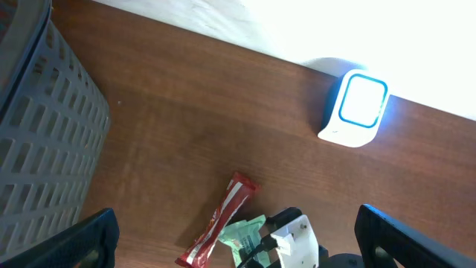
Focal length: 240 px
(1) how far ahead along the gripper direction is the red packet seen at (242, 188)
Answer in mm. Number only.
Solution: 283
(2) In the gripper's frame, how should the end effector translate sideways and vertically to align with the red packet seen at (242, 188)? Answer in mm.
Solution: right 6; down 210
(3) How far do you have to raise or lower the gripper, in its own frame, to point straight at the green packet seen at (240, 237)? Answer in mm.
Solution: down 245
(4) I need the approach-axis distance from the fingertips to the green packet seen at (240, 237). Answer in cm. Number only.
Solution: 20.5
